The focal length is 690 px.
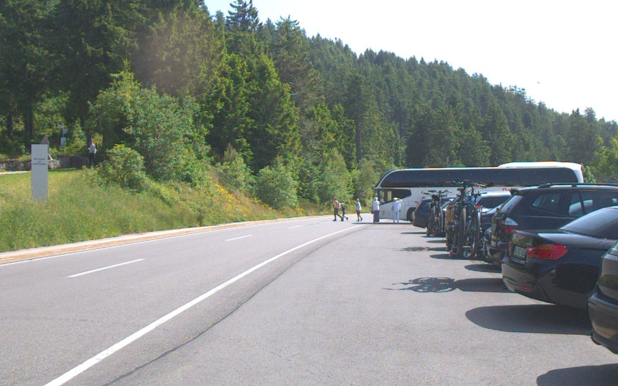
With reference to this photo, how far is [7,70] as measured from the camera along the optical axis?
2242 inches

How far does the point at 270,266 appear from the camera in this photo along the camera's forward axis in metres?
14.9

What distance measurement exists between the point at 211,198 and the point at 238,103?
23.2 meters

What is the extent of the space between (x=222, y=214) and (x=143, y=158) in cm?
948

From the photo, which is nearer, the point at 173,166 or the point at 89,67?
the point at 173,166

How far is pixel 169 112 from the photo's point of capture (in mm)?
44348

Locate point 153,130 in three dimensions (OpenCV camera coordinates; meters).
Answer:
(-9.74, -3.70, 43.05)

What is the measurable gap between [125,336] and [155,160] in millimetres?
35978

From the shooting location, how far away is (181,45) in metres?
52.4

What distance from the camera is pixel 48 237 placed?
82.2ft

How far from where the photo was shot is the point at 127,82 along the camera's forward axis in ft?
150

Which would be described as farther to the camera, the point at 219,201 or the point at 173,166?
the point at 219,201

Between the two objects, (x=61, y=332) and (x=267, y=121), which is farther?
(x=267, y=121)

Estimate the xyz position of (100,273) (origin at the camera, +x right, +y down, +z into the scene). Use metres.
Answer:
(-4.26, 1.57, 14.03)

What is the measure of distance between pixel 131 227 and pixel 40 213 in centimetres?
734

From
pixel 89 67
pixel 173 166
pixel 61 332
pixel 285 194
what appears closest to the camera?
pixel 61 332

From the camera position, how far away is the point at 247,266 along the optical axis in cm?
1503

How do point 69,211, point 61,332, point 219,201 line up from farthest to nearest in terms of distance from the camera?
point 219,201 > point 69,211 > point 61,332

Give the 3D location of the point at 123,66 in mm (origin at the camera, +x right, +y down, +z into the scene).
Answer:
(-13570, -8839, 50203)

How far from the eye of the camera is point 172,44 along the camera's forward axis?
171 feet

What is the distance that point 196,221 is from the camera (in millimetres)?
42053

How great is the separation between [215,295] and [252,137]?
61.9 m

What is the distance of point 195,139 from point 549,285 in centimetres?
4518
